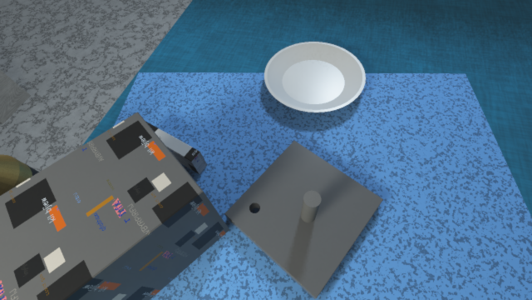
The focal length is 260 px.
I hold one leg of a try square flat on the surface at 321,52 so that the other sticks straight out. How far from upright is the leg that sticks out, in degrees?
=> 31
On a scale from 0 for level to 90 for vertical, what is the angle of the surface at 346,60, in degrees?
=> 33
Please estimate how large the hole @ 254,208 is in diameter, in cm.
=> 1
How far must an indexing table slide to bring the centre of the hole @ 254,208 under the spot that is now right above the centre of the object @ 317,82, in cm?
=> 21
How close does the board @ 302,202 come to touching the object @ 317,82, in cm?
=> 5
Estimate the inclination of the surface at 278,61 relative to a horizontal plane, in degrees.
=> 32
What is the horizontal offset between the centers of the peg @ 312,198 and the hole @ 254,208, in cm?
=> 6
